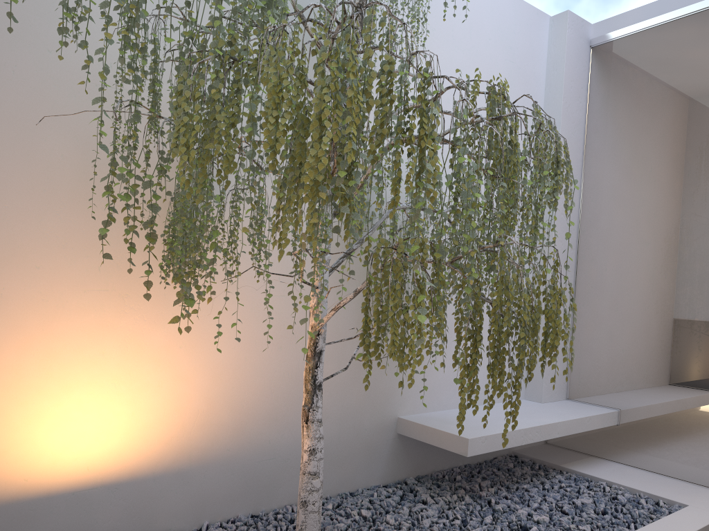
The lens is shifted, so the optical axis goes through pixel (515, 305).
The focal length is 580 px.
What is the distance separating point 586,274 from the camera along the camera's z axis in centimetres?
451

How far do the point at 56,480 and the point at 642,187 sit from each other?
144 inches

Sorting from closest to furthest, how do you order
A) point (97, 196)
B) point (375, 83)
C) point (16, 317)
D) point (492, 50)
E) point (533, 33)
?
point (16, 317), point (97, 196), point (375, 83), point (492, 50), point (533, 33)

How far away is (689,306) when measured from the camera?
3901 mm

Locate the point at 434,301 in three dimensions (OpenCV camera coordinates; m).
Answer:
(-0.30, -0.01, 2.10)

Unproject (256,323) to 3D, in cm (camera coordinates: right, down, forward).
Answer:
(-136, 10, 302)

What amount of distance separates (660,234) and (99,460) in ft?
11.2

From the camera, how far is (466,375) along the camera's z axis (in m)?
2.25

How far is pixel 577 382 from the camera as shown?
14.9 feet

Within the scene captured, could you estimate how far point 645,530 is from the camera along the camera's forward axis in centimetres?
302

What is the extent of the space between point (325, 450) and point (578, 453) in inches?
77.0

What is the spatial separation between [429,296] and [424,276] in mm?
268

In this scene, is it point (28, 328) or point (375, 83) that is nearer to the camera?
point (28, 328)

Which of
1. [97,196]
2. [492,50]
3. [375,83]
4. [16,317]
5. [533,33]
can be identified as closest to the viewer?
[16,317]

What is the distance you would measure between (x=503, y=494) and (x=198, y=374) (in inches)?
72.0

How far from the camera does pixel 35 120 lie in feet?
7.71

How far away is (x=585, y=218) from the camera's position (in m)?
4.54

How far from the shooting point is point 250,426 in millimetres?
3030

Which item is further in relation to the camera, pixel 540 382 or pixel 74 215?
pixel 540 382

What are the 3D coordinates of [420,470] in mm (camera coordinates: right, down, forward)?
(-624, 1095, 3842)

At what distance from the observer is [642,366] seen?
4.13 metres

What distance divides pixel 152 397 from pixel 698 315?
3125 mm
